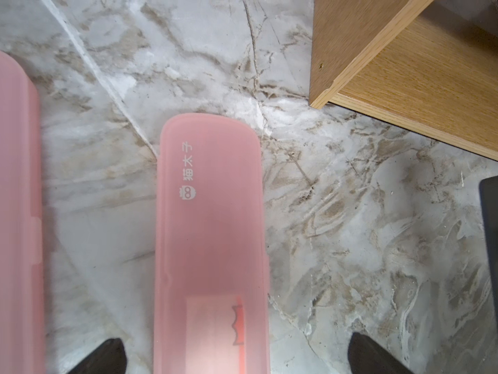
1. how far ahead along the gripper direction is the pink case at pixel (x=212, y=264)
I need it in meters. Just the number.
0.061
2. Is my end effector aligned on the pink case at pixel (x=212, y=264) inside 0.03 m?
yes
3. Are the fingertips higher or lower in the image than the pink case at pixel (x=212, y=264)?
lower
